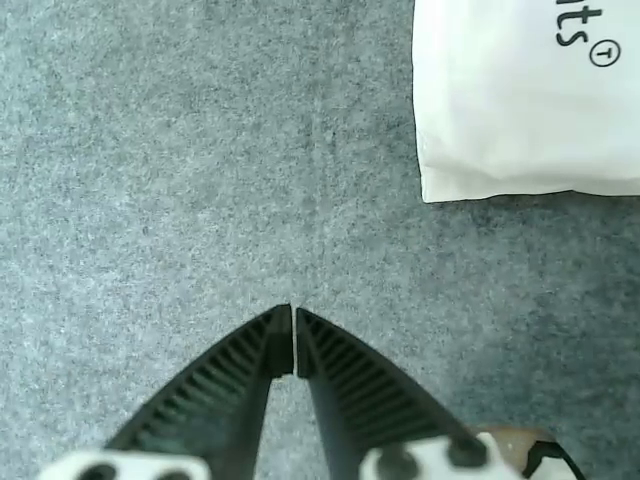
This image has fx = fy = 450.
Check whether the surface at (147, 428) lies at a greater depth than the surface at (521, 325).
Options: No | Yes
No

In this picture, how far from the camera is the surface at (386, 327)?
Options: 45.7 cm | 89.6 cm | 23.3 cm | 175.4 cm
23.3 cm

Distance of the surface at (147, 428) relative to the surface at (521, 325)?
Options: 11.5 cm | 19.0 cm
19.0 cm

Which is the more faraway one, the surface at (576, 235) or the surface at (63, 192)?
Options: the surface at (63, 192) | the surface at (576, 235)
the surface at (63, 192)

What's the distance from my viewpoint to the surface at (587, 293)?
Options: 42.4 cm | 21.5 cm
21.5 cm

